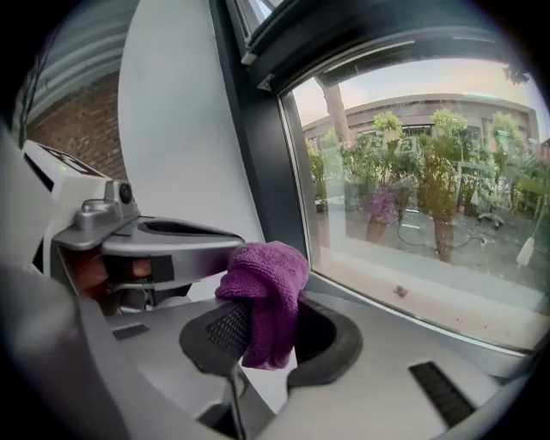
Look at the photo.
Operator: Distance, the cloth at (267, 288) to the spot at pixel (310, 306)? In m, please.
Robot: Around 0.030 m, point to point.
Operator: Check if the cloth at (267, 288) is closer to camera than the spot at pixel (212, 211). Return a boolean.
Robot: True
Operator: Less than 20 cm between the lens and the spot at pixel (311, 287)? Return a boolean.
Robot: False
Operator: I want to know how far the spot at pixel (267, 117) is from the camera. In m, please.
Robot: It's roughly 0.253 m from the lens.
